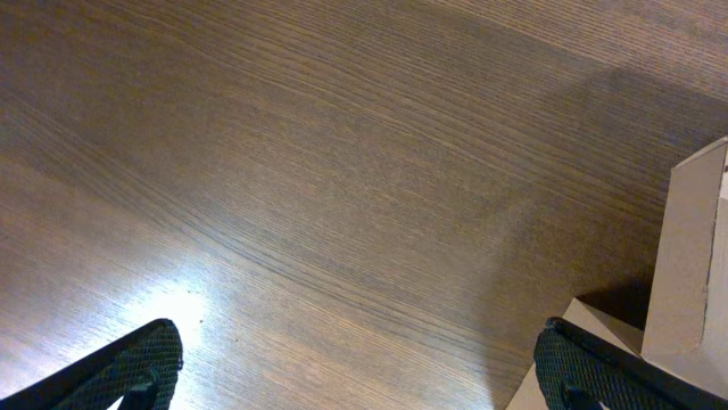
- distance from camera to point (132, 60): 35.2 cm
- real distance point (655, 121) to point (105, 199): 50.2 cm
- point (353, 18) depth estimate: 31.2 cm
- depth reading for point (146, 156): 36.1 cm
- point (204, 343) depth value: 37.4 cm
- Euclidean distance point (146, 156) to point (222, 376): 23.4 cm
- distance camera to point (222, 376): 37.5 cm
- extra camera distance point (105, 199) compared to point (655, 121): 9.4 cm
